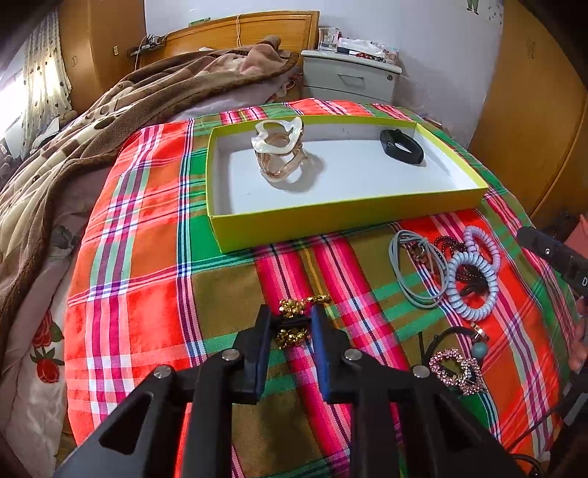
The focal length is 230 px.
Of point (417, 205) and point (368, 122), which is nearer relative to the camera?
point (417, 205)

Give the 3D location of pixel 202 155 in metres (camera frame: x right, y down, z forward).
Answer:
(-0.102, -0.112, 0.230)

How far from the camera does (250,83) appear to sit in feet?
1.661

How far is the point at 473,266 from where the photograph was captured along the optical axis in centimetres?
13.6

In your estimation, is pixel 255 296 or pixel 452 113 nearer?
pixel 255 296

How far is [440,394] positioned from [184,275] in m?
0.151

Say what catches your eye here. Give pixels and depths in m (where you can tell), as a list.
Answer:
- black rubber wristband [402, 146]
- teal bead [477, 349]
- brown patterned blanket [74, 121]
- lilac spiral hair tie [483, 247]
- plaid cloth [147, 235]: 0.157 m
- rhinestone heart-shaped brooch [456, 369]: 0.100 m

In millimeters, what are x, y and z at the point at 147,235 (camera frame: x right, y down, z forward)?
(-117, -14, 158)

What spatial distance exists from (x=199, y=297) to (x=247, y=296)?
0.099 feet

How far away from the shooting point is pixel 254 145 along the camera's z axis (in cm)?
16.8

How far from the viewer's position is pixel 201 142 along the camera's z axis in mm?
250

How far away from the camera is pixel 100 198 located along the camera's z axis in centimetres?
19.1

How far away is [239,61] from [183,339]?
1.091 m

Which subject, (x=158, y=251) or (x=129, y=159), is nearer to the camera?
(x=158, y=251)

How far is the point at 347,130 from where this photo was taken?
0.248 meters

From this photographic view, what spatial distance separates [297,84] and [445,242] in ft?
3.071

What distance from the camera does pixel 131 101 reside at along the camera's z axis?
0.591m

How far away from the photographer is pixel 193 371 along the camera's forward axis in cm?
7.2
